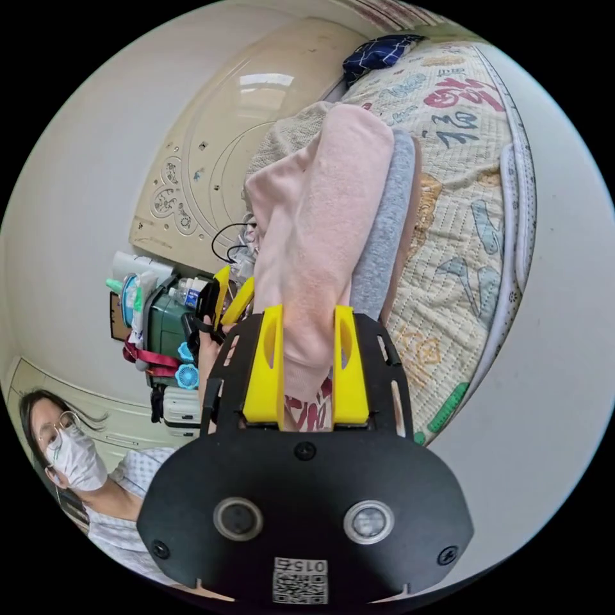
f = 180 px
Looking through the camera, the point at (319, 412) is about 37.8 cm away.
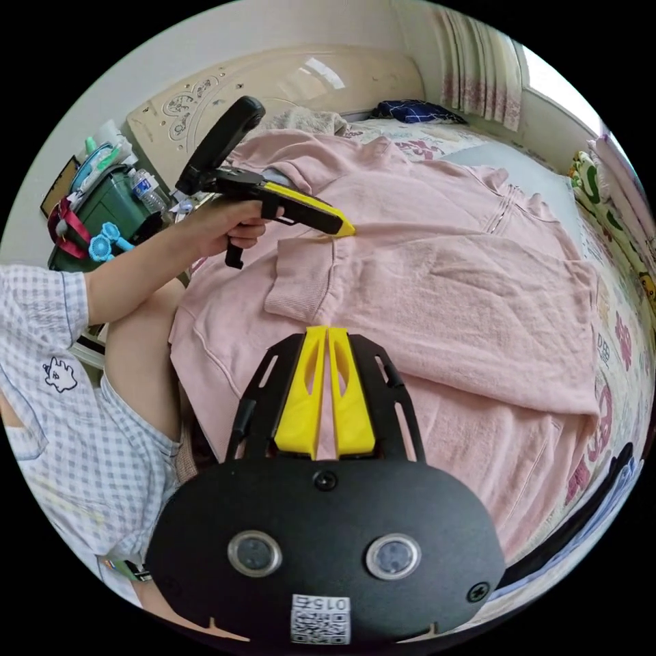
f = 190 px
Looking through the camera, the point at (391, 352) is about 27.1 cm away.
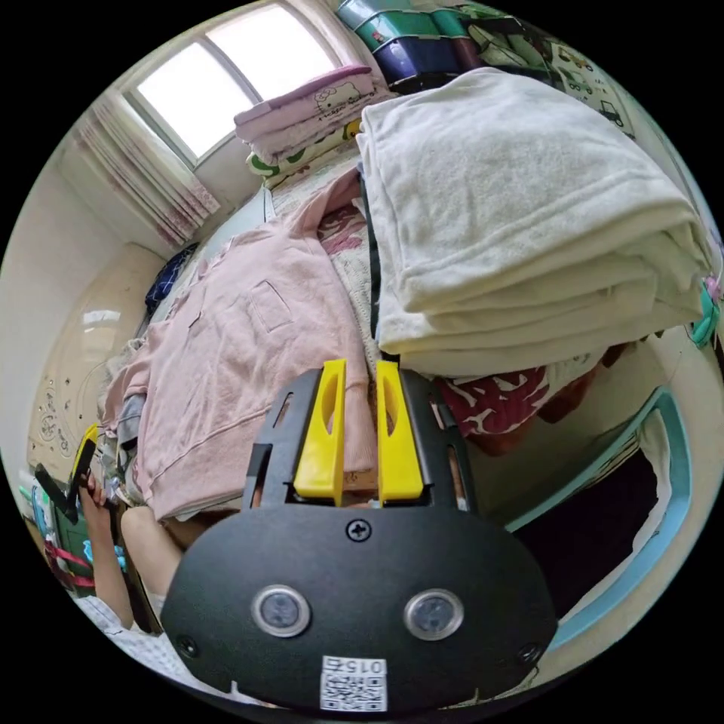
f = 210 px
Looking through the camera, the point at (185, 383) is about 49.9 cm away.
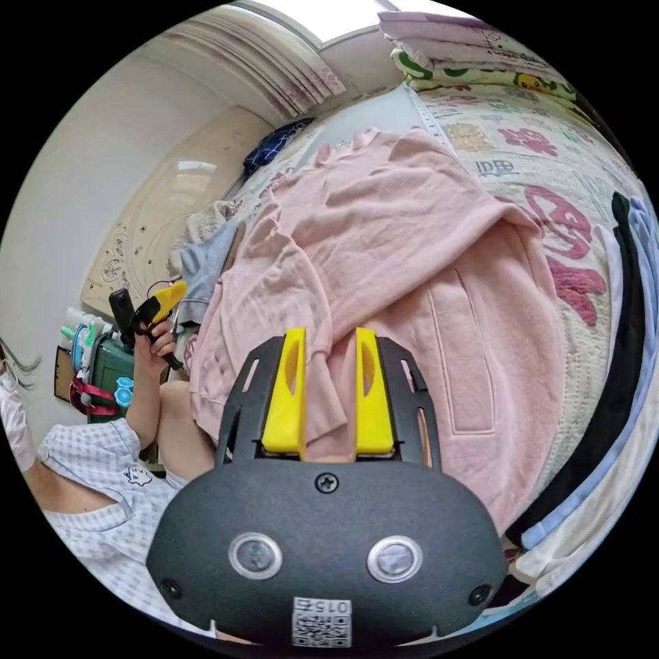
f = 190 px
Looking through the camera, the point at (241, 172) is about 168.2 cm away.
